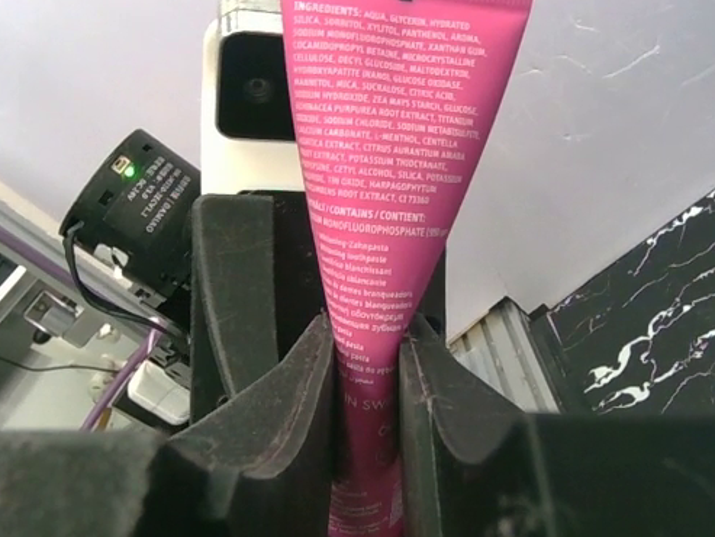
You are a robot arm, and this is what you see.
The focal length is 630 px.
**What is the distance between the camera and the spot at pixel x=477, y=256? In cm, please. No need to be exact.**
72 cm.

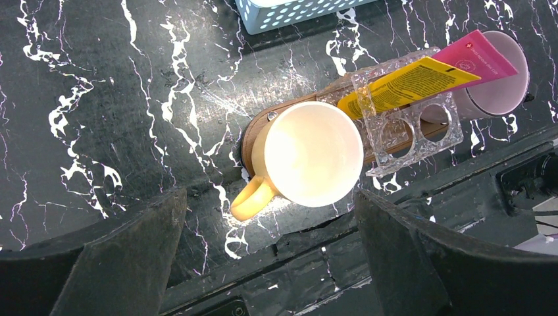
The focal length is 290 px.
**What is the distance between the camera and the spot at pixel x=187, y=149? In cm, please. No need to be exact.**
32 cm.

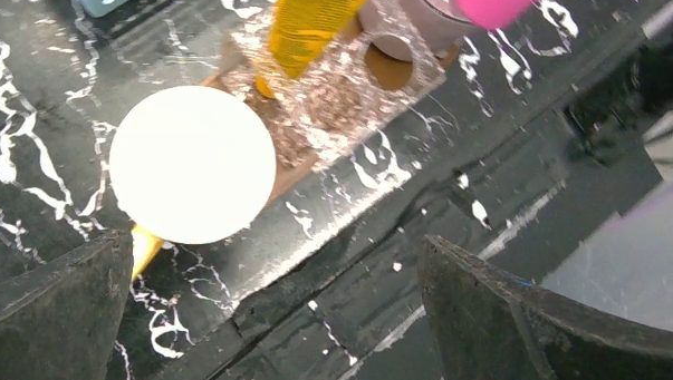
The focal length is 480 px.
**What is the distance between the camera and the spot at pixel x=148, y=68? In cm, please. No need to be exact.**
36 cm.

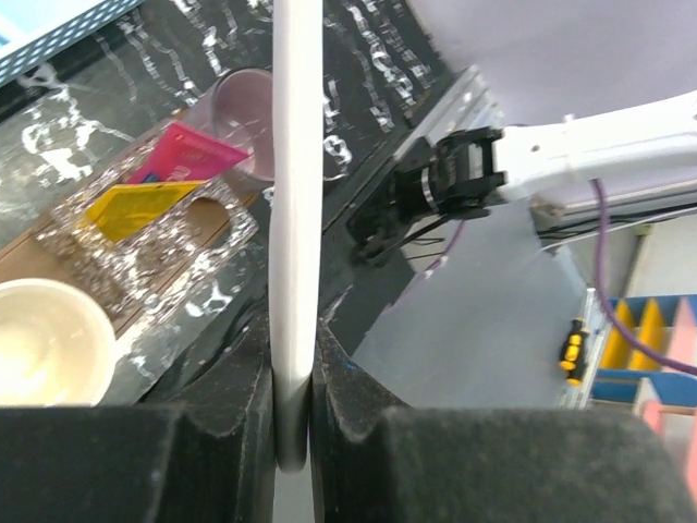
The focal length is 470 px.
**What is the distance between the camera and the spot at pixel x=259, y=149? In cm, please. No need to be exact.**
39 cm.

